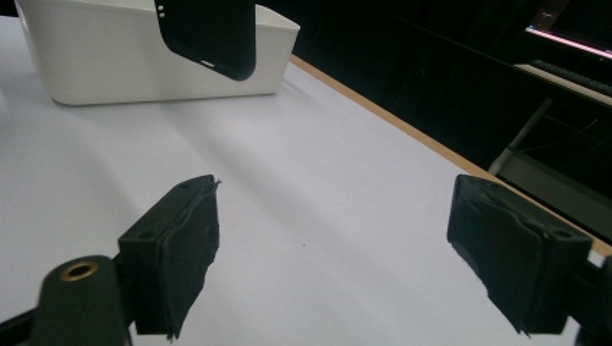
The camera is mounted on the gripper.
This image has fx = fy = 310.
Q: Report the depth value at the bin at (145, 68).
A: I'd estimate 305 millimeters.
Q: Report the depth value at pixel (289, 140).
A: I'd estimate 357 millimeters.
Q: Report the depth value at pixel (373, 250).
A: I'd estimate 252 millimeters.
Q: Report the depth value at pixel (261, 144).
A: I'd estimate 333 millimeters.
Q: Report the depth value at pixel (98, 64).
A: I'd estimate 277 millimeters.
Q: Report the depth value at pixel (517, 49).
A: I'd estimate 1738 millimeters.
